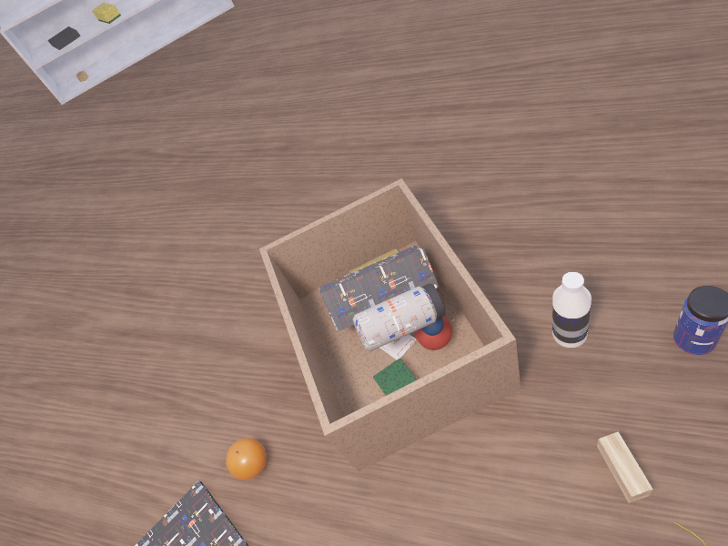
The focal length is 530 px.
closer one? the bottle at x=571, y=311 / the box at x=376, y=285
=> bottle
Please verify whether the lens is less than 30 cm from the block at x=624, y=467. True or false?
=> False.
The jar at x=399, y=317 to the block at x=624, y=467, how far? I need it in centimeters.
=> 37.7
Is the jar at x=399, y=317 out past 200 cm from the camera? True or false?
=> False.
